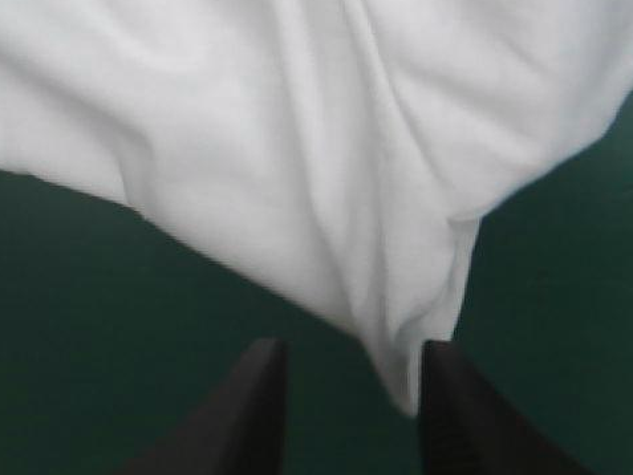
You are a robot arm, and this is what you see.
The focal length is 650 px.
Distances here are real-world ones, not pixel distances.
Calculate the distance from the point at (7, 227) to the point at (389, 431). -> About 128mm, straight-line.
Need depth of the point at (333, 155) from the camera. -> 163mm, roughly.
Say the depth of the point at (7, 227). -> Its depth is about 202mm.
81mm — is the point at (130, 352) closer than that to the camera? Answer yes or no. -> No
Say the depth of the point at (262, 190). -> 171mm or so.
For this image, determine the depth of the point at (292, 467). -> The depth is 197mm.
